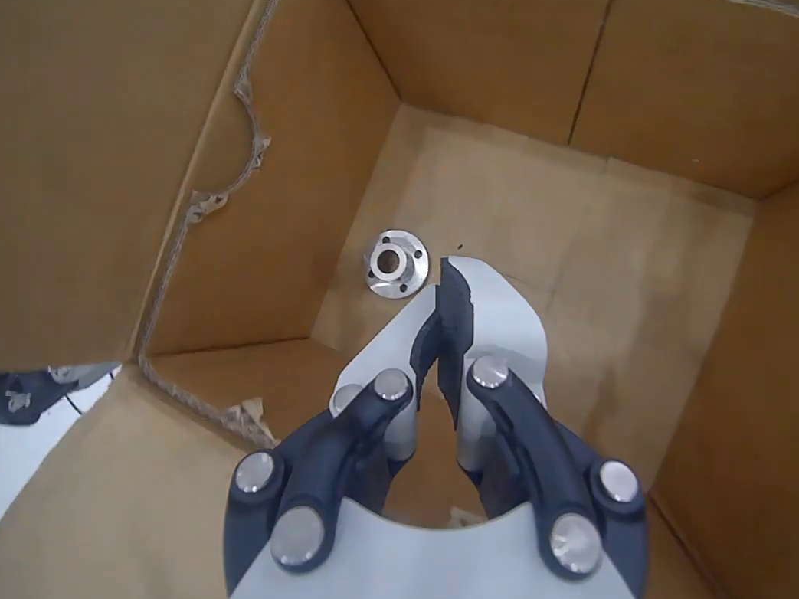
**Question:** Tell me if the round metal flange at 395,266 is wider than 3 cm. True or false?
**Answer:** True

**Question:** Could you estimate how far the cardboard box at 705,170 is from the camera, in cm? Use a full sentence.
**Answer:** The distance from the camera to the cardboard box at 705,170 is 24.2 cm.

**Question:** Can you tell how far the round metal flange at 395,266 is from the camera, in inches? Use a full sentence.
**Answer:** The estimated depth of the round metal flange at 395,266 from the camera is 11.6 in.

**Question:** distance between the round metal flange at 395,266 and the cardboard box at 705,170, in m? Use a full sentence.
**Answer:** The 3D distance between the round metal flange at 395,266 and the cardboard box at 705,170 comes to 0.235 m.

